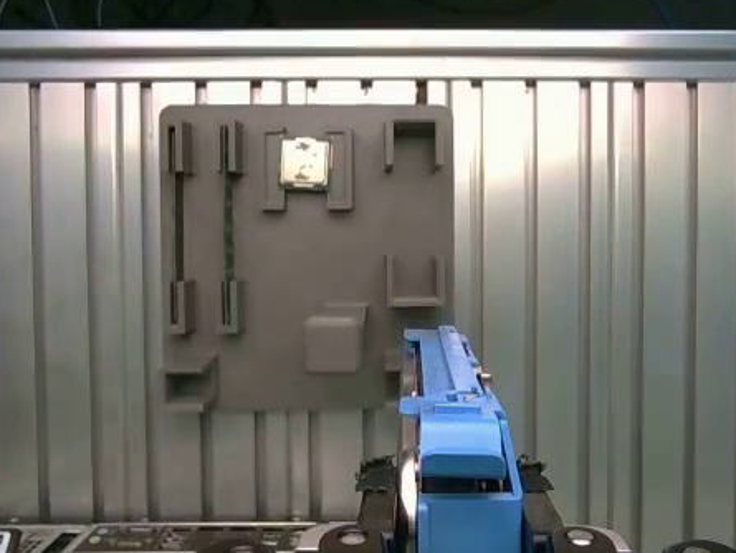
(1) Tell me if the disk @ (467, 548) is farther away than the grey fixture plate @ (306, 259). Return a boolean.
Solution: false
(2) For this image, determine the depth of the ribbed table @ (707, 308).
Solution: From the lens, the ribbed table @ (707, 308) is about 47.0 cm away.
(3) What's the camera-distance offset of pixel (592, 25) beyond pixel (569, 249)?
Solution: The extra depth of pixel (592, 25) over pixel (569, 249) is 78.5 cm.
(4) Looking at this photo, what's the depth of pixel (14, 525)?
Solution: Looking through the camera, pixel (14, 525) is about 48.5 cm away.
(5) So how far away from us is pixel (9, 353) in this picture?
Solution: The distance between the lens and pixel (9, 353) is 49.0 cm.
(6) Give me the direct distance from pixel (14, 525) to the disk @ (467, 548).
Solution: Straight-line distance, pixel (14, 525) to the disk @ (467, 548): 46.7 cm.
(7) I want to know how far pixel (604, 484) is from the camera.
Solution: The estimated depth of pixel (604, 484) from the camera is 48.1 cm.
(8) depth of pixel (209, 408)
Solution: The camera sees pixel (209, 408) at a depth of 48.0 cm.
